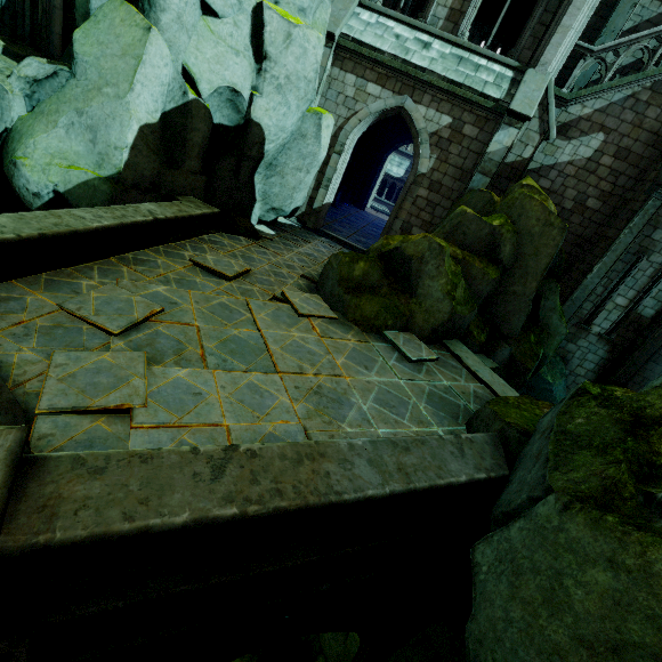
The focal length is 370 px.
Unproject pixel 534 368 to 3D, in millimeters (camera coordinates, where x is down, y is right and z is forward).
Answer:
(1159, 6260, 11438)

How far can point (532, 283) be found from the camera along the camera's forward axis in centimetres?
1087

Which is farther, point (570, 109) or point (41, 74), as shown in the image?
point (570, 109)

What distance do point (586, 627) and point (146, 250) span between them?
8.62 metres

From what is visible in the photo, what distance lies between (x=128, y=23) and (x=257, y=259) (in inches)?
221

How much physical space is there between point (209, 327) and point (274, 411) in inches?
82.3

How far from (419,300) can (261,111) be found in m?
6.77

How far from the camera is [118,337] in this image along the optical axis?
16.8ft

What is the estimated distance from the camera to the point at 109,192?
317 inches

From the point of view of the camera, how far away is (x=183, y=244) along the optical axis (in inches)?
348

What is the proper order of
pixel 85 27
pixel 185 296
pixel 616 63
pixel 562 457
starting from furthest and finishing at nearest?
pixel 616 63 > pixel 85 27 > pixel 185 296 > pixel 562 457

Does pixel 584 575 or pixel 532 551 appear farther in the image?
pixel 532 551

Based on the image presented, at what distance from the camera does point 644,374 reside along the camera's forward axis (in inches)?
571

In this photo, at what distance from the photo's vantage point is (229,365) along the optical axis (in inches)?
216

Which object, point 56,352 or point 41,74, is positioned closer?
point 56,352

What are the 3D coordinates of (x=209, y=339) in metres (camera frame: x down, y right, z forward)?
(0.15, -1.98, 5.86)

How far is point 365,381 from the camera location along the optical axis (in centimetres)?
662

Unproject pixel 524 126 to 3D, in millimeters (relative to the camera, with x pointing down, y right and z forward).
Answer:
(-6529, 6164, 12011)

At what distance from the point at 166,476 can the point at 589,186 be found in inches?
646

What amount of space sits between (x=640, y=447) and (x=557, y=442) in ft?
2.14

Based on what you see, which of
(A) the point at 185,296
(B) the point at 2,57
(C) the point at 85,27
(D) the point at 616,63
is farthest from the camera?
(D) the point at 616,63

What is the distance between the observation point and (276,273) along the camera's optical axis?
31.8 ft

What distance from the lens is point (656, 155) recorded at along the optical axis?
12859mm
